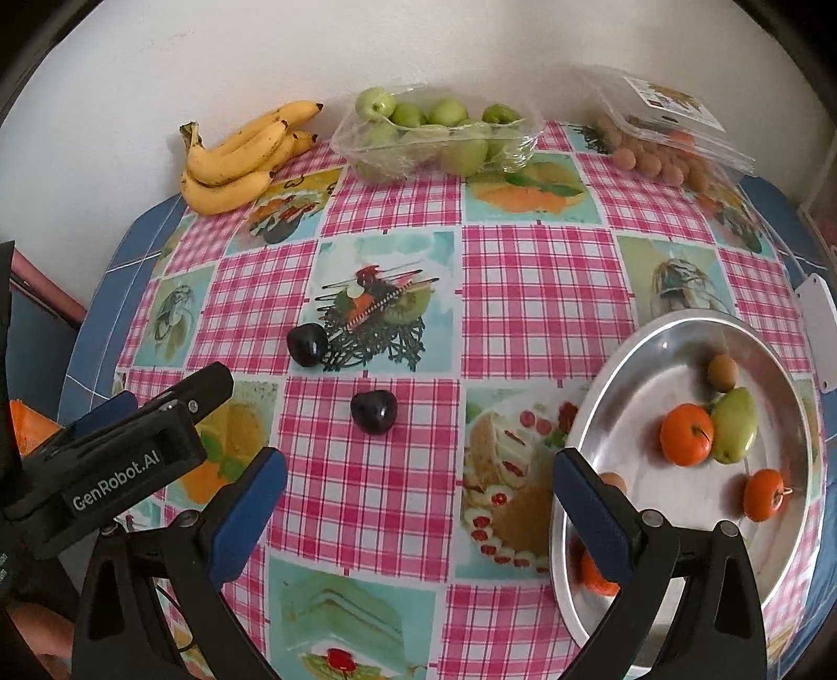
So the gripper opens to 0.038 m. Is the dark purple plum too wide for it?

No.

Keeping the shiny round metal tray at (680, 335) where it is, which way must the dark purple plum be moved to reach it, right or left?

Right.

